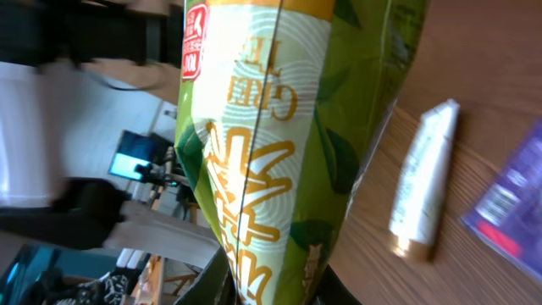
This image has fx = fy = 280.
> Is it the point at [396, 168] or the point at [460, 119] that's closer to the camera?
the point at [460, 119]
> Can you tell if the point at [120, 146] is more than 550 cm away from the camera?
nope
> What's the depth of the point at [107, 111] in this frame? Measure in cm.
274.2 cm
